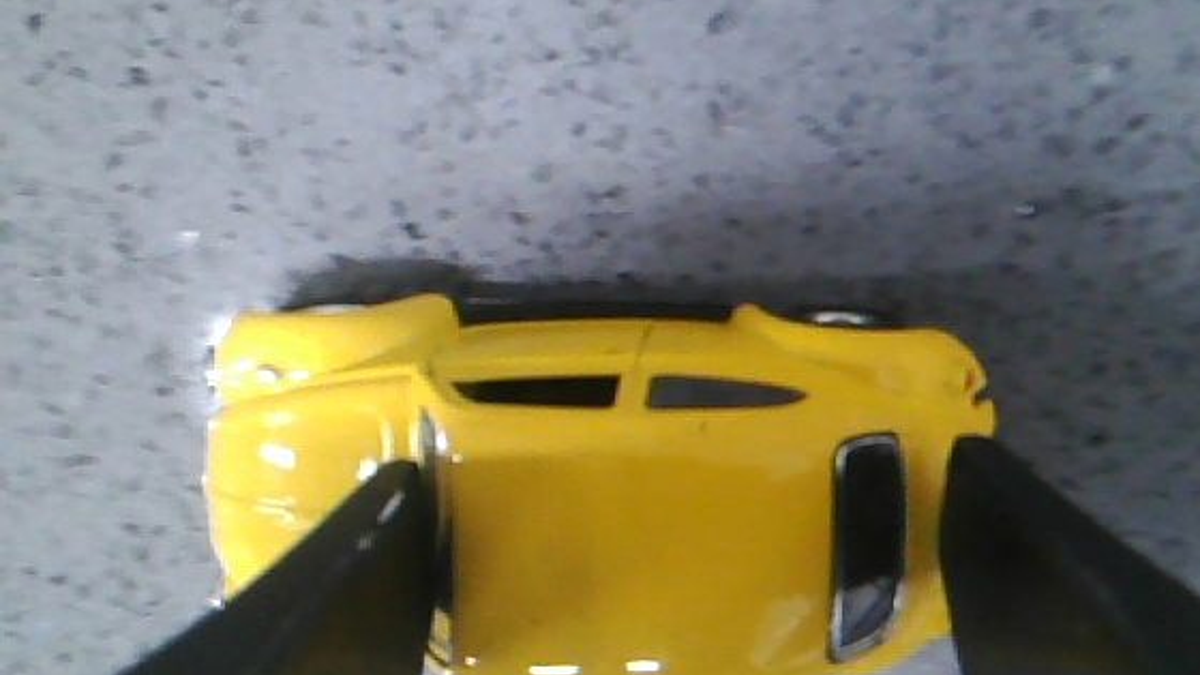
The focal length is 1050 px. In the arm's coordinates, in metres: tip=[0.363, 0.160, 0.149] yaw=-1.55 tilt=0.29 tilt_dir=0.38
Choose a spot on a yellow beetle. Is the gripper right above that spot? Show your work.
Yellow beetle: pixel (688, 508)
Going straight down, the gripper lands at: (706, 532)
Offset right in the picture ≈ -0.002 m
Offset up in the picture ≈ 0.004 m
Picture right, in the arm's axes = (cos(yaw), sin(yaw)) = (cos(-1.55), sin(-1.55)) = (0.021, -1.000)
Picture up, in the arm's axes = (-sin(yaw), cos(yaw)) = (1.000, 0.021)
Move = offset right · picture right + offset up · picture up = -0.002 · (0.021, -1.000) + 0.004 · (1.000, 0.021) = (0.004, 0.002) m
Target = tip + move = (0.363, 0.160) + (0.004, 0.002) = (0.367, 0.162) m
Length of the move = √(0.004² + 0.002²) = 0.004 m
Lined up (within 0.02 m)? 0.004 < 0.02, so yes
